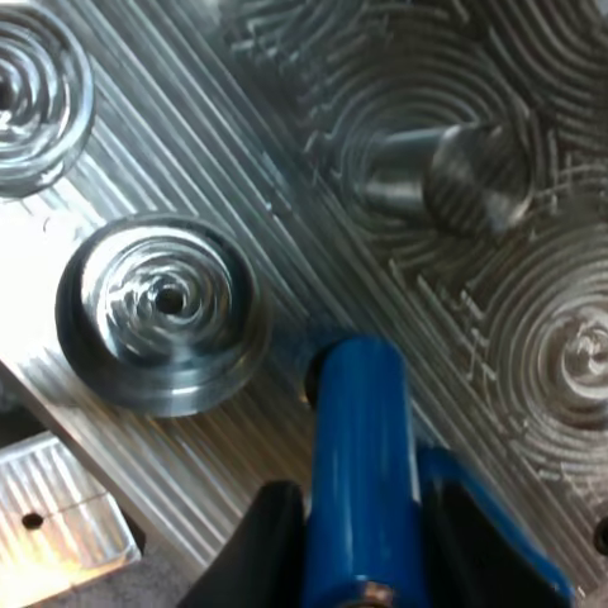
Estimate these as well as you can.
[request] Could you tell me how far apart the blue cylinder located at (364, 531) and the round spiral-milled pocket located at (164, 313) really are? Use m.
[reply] 0.071 m.
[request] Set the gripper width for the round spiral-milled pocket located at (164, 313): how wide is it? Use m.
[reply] 0.039 m.
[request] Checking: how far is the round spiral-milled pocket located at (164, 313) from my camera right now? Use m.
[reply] 0.154 m.
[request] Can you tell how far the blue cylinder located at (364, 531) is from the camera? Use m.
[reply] 0.100 m.
